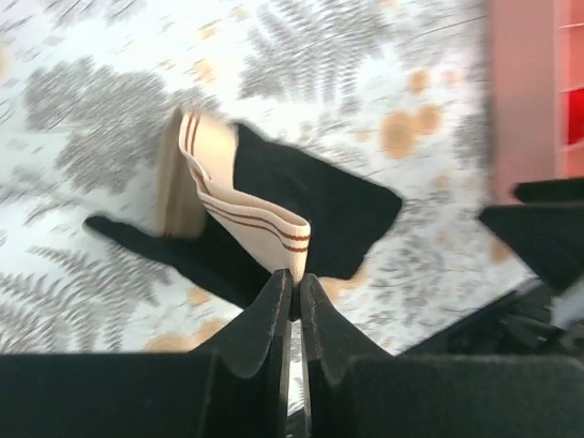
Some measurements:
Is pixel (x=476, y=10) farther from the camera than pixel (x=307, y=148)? yes
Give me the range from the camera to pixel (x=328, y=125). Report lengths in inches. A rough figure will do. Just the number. 15
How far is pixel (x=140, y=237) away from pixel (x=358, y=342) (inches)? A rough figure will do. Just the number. 10
